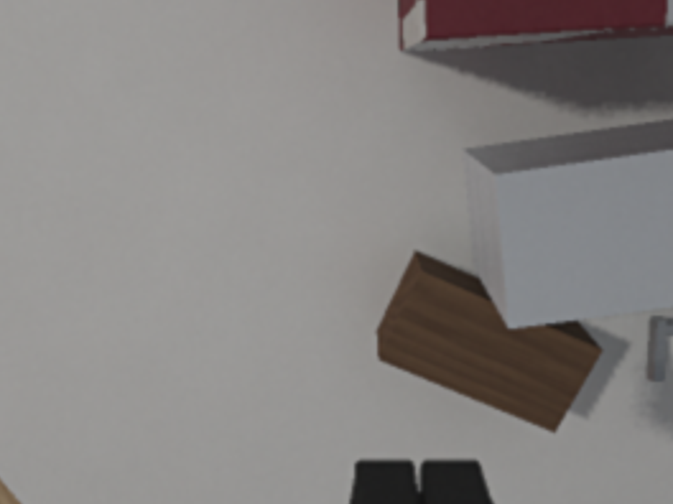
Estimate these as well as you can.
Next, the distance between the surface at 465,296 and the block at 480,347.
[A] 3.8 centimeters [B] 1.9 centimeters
[B]
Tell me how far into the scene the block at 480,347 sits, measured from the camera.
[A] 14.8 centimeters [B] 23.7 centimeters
[B]
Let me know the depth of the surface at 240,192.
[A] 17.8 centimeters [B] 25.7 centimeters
[B]
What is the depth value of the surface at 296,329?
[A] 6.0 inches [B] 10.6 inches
[B]
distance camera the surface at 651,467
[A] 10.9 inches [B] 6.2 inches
[A]
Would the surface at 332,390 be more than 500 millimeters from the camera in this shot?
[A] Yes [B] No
[B]
